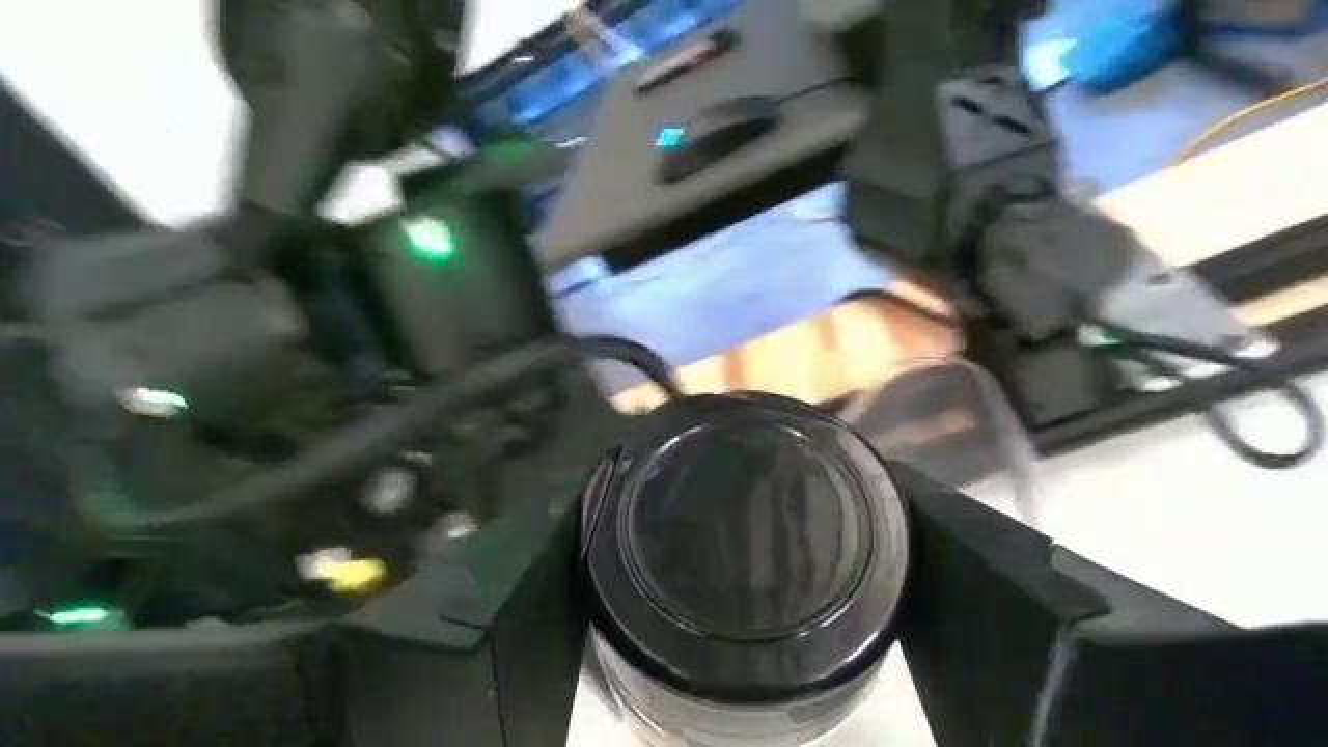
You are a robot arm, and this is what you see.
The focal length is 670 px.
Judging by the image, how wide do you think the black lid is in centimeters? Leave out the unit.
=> 4.0
